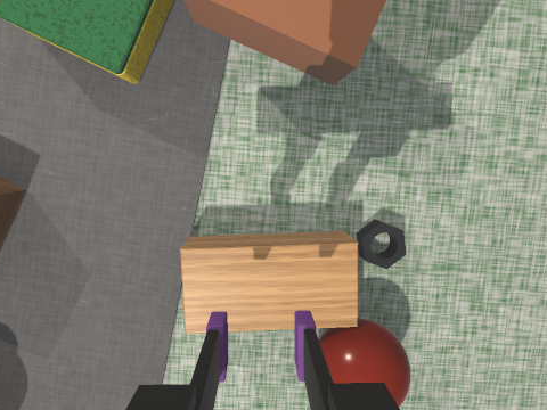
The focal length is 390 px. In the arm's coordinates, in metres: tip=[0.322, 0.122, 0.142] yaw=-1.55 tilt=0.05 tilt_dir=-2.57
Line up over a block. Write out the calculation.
Block: at (270, 280)
Spot straight below the gripper: (258, 290)
Error right in the image: about 0.007 m
Error up in the image: about 0.006 m
Image right, in the arm's axes = (cos(yaw), sin(yaw)) = (cos(-1.55), sin(-1.55)) = (0.021, -1.000)
Image up, in the arm's axes = (-sin(yaw), cos(yaw)) = (1.000, 0.021)
Move = error right * image right + error up * image up = 0.007 * (0.021, -1.000) + 0.006 * (1.000, 0.021) = (0.006, -0.007) m
New position = tip + move = (0.322, 0.122) + (0.006, -0.007) = (0.328, 0.115) m
Distance to move = sqrt(0.006^2 + (-0.007)^2) = 0.009 m
Lined up to begin with (within 0.02 m)? 0.009 < 0.02, so yes
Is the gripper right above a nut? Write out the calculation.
Nut: at (390, 252)
Spot straight below the gripper: (258, 290)
Error right in the image: about 0.084 m
Error up in the image: about 0.014 m
Image right, in the arm's axes = (cos(yaw), sin(yaw)) = (cos(-1.55), sin(-1.55)) = (0.021, -1.000)
Image up, in the arm's axes = (-sin(yaw), cos(yaw)) = (1.000, 0.021)
Move = error right * image right + error up * image up = 0.084 * (0.021, -1.000) + 0.014 * (1.000, 0.021) = (0.016, -0.084) m
New position = tip + move = (0.322, 0.122) + (0.016, -0.084) = (0.338, 0.038) m
Distance to move = sqrt(0.016^2 + (-0.084)^2) = 0.086 m
Lined up (within 0.02 m)? 0.086 >= 0.02, so no
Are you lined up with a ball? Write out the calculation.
Ball: at (367, 357)
Spot straight below the gripper: (258, 290)
Error right in the image: about 0.058 m
Error up in the image: about -0.032 m
Image right, in the arm's axes = (cos(yaw), sin(yaw)) = (cos(-1.55), sin(-1.55)) = (0.021, -1.000)
Image up, in the arm's axes = (-sin(yaw), cos(yaw)) = (1.000, 0.021)
Move = error right * image right + error up * image up = 0.058 * (0.021, -1.000) + (-0.032) * (1.000, 0.021) = (-0.031, -0.059) m
New position = tip + move = (0.322, 0.122) + (-0.031, -0.059) = (0.291, 0.063) m
Distance to move = sqrt((-0.031)^2 + (-0.059)^2) = 0.067 m
Lined up (within 0.02 m)? 0.067 >= 0.02, so no
